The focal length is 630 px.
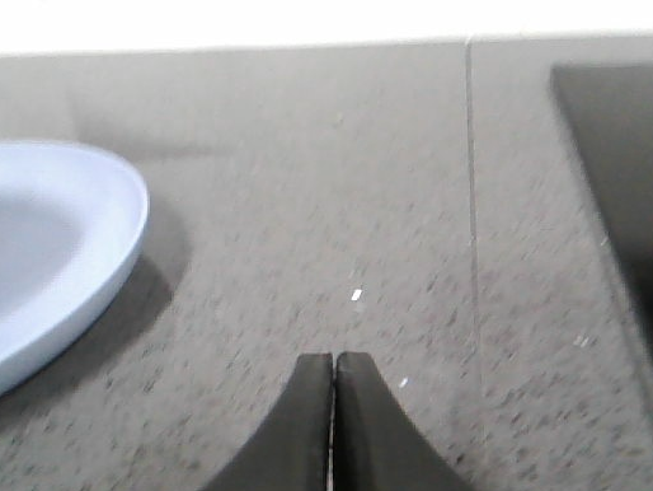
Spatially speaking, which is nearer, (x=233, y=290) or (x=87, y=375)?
(x=87, y=375)

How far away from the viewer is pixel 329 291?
10.25 inches

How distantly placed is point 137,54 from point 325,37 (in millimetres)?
182

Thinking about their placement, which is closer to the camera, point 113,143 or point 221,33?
point 113,143

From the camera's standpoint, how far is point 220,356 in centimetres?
23.2

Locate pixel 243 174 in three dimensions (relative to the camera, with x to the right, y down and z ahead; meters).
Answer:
(-0.048, -0.041, 0.363)

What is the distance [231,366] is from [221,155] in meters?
0.192

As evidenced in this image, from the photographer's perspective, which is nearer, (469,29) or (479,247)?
(479,247)

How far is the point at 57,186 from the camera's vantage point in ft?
1.099

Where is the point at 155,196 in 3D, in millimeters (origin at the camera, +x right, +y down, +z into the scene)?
(-93, -27, 347)

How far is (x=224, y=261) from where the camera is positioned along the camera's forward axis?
0.936 ft

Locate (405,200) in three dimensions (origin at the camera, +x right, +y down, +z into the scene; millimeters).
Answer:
(42, -23, 323)

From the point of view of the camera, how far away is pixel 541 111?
413mm

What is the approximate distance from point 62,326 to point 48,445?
1.50 inches

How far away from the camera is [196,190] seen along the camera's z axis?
34.9 cm

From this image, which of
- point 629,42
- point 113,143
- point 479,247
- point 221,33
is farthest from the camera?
point 221,33

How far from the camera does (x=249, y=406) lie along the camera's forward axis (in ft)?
0.689

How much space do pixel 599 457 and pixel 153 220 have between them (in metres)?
0.231

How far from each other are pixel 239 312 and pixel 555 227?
15.1 cm

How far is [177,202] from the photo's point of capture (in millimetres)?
337

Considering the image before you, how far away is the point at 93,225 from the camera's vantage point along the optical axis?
30.2 centimetres

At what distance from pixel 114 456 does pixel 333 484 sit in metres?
0.118

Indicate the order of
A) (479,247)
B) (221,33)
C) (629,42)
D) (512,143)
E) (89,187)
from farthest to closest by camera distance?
(221,33) → (629,42) → (512,143) → (89,187) → (479,247)
